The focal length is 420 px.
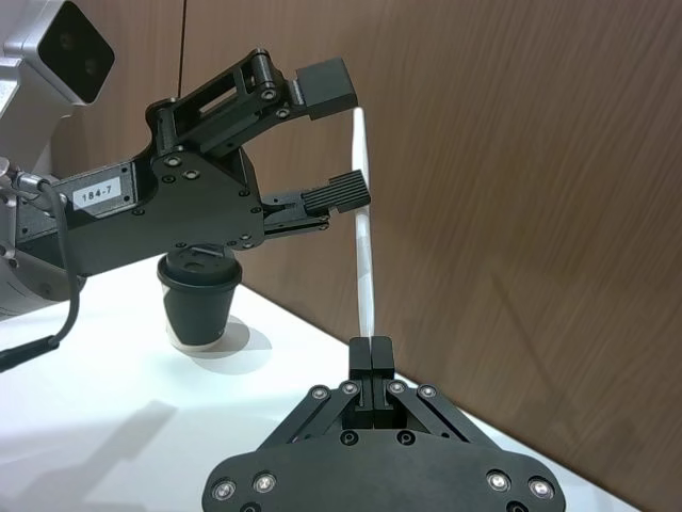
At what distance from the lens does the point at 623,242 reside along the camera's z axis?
0.361 m

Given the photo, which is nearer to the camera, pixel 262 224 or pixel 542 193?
pixel 262 224

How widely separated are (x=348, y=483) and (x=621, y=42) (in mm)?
390

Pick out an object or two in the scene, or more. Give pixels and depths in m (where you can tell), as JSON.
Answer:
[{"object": "black cup", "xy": [200, 304], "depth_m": 0.435}, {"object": "straw", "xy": [362, 245]}]

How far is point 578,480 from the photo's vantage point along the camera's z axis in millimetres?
427

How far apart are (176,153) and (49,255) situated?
0.091 meters

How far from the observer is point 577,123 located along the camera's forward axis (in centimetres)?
35.7

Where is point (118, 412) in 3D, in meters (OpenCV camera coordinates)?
(-0.205, 0.143, 0.380)

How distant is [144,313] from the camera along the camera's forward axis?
513 millimetres

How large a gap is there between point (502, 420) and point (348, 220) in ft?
0.939

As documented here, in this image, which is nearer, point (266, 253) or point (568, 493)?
point (568, 493)

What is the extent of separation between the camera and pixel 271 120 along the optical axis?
6.00 inches

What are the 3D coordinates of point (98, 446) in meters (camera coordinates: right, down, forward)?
(-0.204, 0.159, 0.347)

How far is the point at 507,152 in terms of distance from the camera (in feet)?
1.286

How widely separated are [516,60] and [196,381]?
436mm

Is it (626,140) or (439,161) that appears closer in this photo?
(626,140)

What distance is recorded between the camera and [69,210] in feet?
0.562

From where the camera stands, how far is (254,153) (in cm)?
55.4
